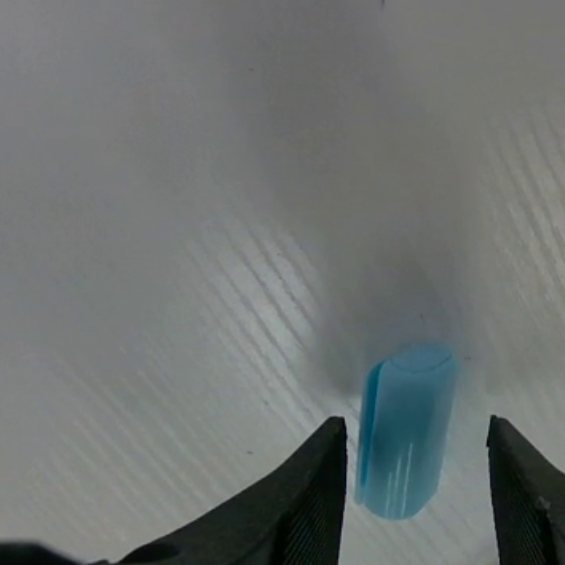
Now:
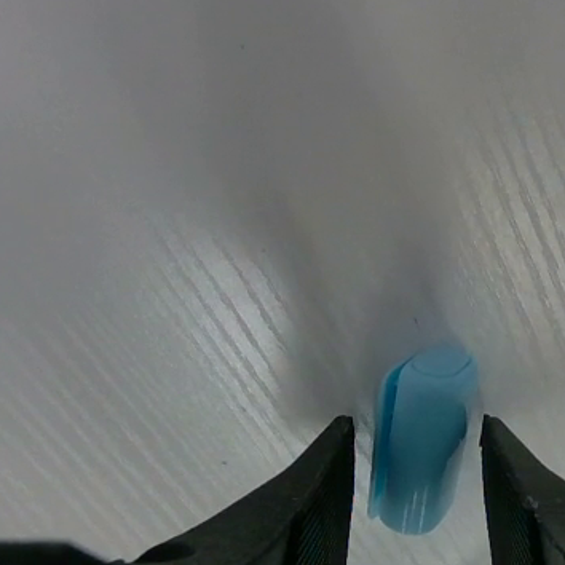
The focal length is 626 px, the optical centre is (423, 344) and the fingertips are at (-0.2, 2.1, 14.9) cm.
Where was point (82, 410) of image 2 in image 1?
[121, 406]
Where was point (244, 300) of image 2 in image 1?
[262, 302]
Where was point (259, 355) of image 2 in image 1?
[278, 352]
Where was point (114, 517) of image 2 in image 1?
[152, 504]
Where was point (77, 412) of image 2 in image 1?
[117, 407]
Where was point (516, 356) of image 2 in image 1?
[518, 349]
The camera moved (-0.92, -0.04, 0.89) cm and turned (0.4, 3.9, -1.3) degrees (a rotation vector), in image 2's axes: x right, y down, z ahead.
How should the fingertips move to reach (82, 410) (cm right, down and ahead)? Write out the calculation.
Match in image 1: (121, 406)
Lens distortion: small
With the camera's turn undone = (121, 406) rotated by (-0.4, -3.9, 1.3) degrees = (65, 405)
Disparity in x = 65 - 82 = -17 px
Pixels from centre = 65 - 423 = -358 px
Depth = (focal length × move right - pixels from centre × move ahead) / disparity = (626 × (-0.92) - (-358) × 0.89) / (-17) = (-575.92 - (-318.62)) / (-17) = -257.3 / (-17) = 15.1 cm
Right of the camera = (x - centre x) × depth / focal length = (82 - 423) × 15.1 / 626 = -8.2 cm
Down from the camera = (y - centre y) × depth / focal length = (410 - 344) × 15.1 / 626 = 1.6 cm
Offset = (right, down, depth) - fingertips = (-8.2, 1.6, 15.1) - (-0.2, 2.1, 14.9) = (-8.0, -0.5, 0.2) cm
Between the fingers? no
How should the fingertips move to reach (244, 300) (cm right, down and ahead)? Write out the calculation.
Match in image 1: (262, 302)
Lens distortion: small
With the camera's turn undone = (262, 302) rotated by (-0.4, -3.9, 1.3) degrees = (217, 301)
Disparity in x = 217 - 244 = -27 px
Pixels from centre = 217 - 423 = -206 px
Depth = (focal length × move right - pixels from centre × move ahead) / disparity = (626 × (-0.92) - (-206) × 0.89) / (-27) = (-575.92 - (-183.34)) / (-27) = -392.58 / (-27) = 14.5 cm
Right of the camera = (x - centre x) × depth / focal length = (244 - 423) × 14.5 / 626 = -4.1 cm
Down from the camera = (y - centre y) × depth / focal length = (300 - 344) × 14.5 / 626 = -1.0 cm
Offset = (right, down, depth) - fingertips = (-4.1, -1.0, 14.5) - (-0.2, 2.1, 14.9) = (-3.9, -3.1, -0.4) cm
Between the fingers? no
